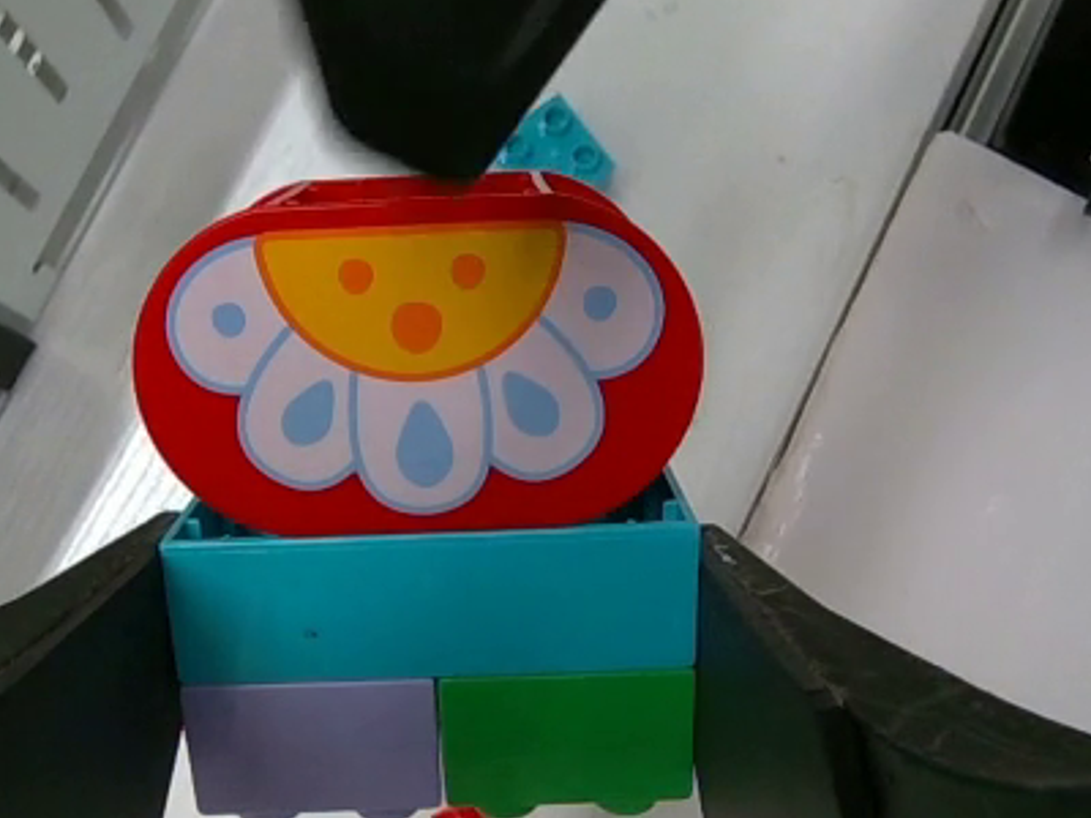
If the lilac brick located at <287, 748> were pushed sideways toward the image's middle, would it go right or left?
right
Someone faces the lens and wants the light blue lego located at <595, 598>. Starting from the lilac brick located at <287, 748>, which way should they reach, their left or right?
left
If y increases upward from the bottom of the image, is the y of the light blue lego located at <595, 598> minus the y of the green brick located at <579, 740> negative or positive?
positive
